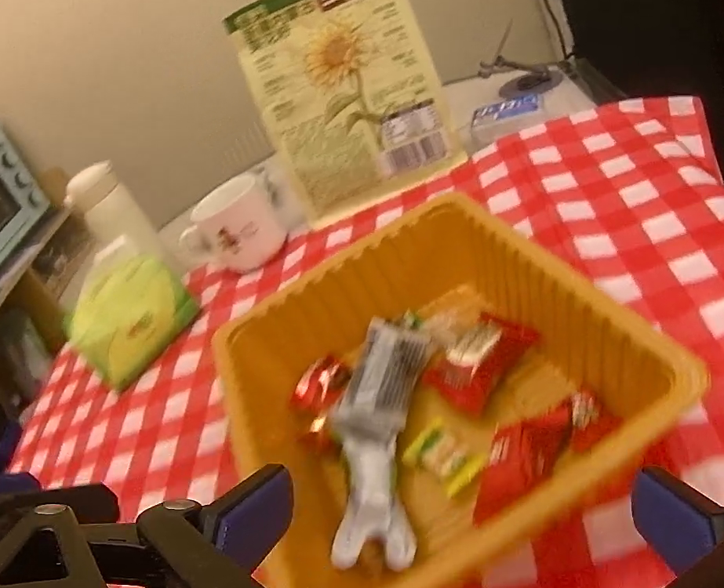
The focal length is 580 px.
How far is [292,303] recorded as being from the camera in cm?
43.5

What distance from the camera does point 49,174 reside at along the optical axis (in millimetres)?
1391

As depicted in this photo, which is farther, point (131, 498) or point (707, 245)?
point (131, 498)

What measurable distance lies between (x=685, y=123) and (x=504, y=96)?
0.872ft

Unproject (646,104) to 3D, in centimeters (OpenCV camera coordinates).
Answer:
(29.6, -20.9, 55.3)

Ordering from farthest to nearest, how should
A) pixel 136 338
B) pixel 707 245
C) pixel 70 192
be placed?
1. pixel 70 192
2. pixel 136 338
3. pixel 707 245

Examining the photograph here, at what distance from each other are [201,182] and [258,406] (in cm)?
114.9

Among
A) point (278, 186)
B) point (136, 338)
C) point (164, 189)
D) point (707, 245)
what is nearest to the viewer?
point (707, 245)

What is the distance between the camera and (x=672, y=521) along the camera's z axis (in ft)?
0.316

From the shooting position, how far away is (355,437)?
0.344m

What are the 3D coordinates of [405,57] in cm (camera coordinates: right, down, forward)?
(3.9, -25.1, 58.9)

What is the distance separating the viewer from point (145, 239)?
2.282 ft

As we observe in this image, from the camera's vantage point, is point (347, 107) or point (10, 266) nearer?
point (347, 107)

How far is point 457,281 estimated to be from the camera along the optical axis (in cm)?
45.1

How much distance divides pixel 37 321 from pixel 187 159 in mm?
533

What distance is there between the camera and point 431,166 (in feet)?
2.029

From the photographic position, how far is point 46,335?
1.278 m

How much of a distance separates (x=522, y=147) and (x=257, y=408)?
37.9 cm

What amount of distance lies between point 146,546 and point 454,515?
0.246 m

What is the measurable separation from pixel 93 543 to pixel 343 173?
0.574 m

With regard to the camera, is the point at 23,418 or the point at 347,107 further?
the point at 23,418

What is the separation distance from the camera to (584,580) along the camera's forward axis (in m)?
0.238

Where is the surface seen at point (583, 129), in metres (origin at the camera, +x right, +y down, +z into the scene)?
(0.222, -0.172, 0.555)
